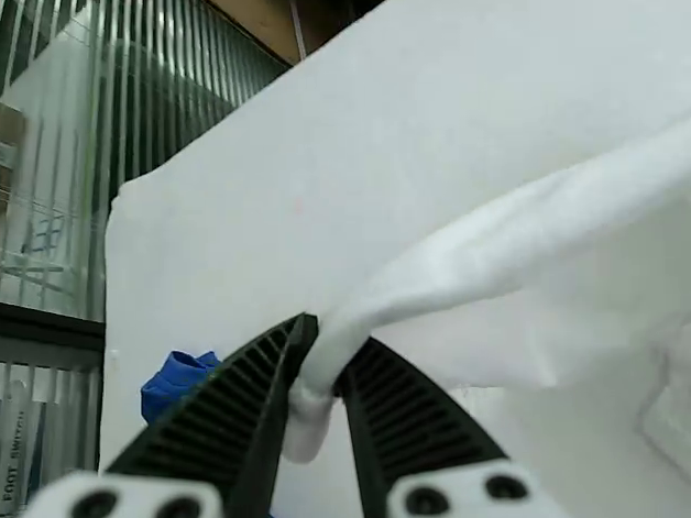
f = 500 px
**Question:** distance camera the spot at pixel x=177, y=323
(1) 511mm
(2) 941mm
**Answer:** (1)

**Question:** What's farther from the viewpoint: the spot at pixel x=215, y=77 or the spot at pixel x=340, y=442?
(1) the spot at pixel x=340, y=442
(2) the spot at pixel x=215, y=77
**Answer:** (2)

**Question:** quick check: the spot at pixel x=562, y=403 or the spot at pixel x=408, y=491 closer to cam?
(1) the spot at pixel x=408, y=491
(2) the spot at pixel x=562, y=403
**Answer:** (1)

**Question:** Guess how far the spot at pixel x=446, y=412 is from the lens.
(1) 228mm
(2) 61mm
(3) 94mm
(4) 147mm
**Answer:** (3)

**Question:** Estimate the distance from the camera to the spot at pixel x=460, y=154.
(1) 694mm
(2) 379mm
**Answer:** (2)

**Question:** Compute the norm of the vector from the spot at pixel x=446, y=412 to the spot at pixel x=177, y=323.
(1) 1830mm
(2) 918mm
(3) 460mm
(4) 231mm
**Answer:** (3)

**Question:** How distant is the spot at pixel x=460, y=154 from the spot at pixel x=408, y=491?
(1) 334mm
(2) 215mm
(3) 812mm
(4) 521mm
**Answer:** (1)

